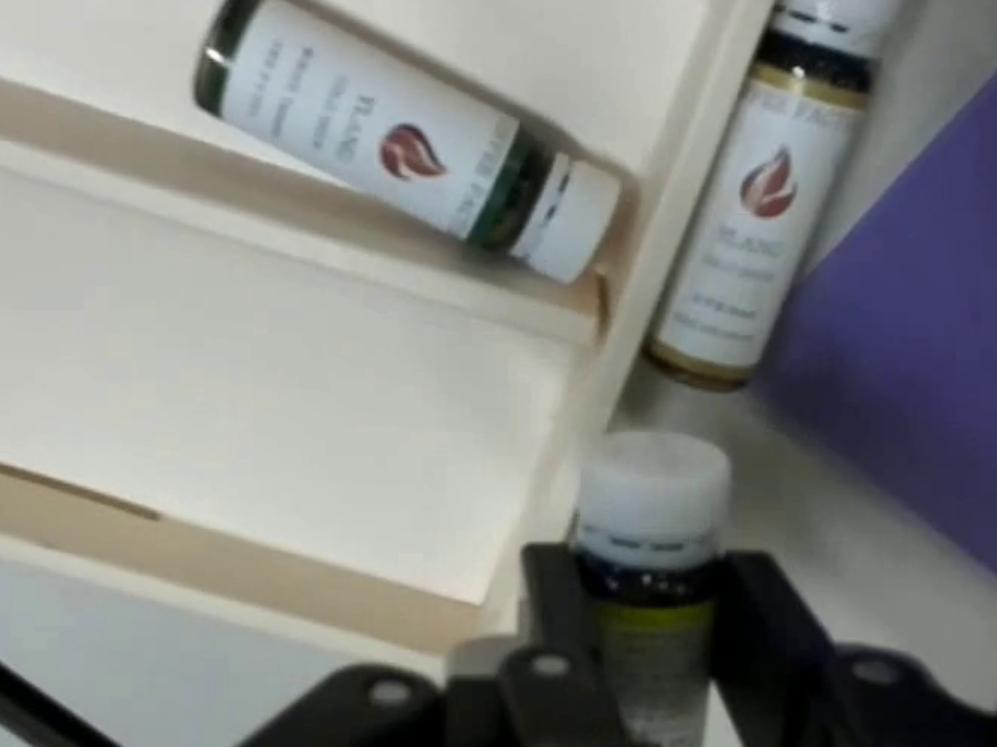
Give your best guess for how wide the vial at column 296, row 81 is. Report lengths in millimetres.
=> 23 millimetres
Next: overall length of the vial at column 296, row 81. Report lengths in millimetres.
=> 78 millimetres
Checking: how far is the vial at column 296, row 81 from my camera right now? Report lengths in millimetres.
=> 193 millimetres
